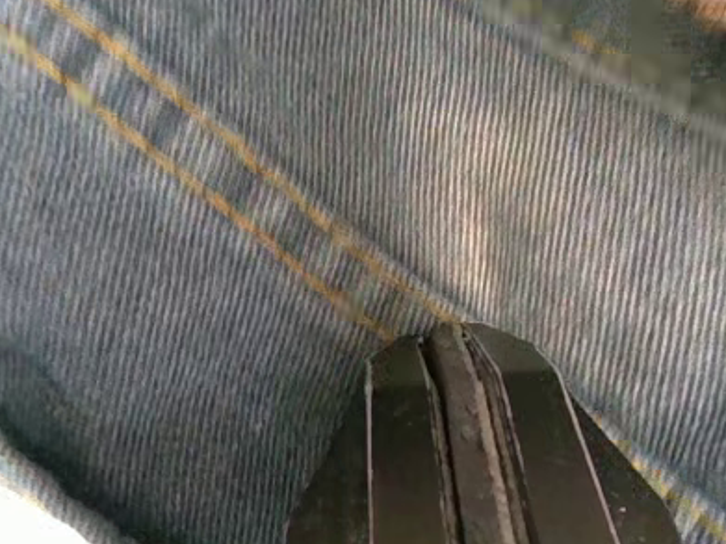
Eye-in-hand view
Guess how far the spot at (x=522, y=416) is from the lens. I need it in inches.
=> Roughly 2.7 in
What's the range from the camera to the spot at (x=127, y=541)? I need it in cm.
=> Roughly 8.8 cm
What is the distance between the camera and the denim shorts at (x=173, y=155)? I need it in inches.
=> Roughly 3.7 in
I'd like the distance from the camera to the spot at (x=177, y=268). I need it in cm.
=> Roughly 9.4 cm
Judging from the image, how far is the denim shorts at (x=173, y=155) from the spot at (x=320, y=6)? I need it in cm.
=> Roughly 2.7 cm
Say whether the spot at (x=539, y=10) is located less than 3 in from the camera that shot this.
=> No
